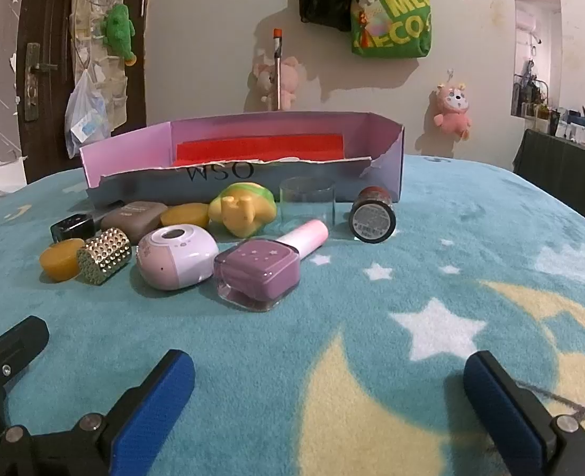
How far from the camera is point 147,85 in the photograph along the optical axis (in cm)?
135.3

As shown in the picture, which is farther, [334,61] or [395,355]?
[334,61]

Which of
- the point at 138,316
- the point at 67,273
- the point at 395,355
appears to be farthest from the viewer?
the point at 67,273

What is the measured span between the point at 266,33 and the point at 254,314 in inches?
55.55

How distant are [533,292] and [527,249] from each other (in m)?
0.06

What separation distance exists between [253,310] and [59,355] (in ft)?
0.33

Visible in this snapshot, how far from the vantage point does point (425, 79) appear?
3.948 feet

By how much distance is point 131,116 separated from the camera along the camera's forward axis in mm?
1288

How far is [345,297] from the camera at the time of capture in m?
0.15

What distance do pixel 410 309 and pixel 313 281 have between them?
5.2cm

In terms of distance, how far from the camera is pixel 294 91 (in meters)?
1.26

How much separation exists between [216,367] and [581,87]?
194.6cm

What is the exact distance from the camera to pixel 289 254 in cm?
15.5

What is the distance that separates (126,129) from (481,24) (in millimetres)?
1649

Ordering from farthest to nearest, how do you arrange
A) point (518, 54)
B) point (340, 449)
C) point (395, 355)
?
point (518, 54) > point (395, 355) > point (340, 449)

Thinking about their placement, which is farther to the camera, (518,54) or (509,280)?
(518,54)

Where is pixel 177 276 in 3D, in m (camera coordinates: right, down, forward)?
(-0.058, 0.018, 0.153)

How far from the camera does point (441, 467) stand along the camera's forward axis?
0.226 ft

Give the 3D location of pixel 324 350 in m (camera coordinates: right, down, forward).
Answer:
(0.012, 0.043, 0.120)

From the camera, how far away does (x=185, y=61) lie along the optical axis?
4.235ft

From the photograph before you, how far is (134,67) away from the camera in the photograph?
1227 mm

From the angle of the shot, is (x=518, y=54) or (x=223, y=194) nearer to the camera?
(x=223, y=194)

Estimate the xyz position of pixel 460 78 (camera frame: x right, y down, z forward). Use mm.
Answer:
(717, -726, 1171)
